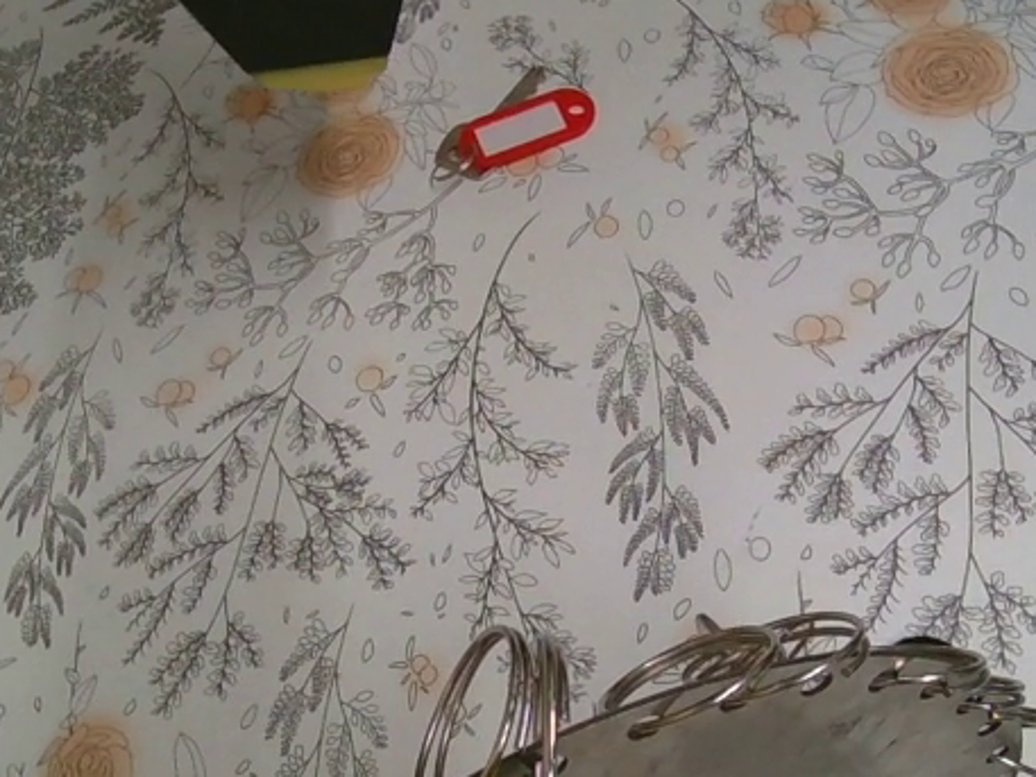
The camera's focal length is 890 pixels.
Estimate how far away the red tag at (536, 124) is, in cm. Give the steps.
Real size ≈ 4.8 cm
Edge pixels: (460, 153), (592, 104)
Size in pixels = √((592 − 460)² + (153 − 104)²) = 141 px
Depth = focal length × real size ÷ size in pixels = 890 × 4.8 ÷ 141 = 30.3 cm
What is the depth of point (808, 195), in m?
0.273
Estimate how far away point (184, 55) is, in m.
0.357
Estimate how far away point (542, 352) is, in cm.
26.8
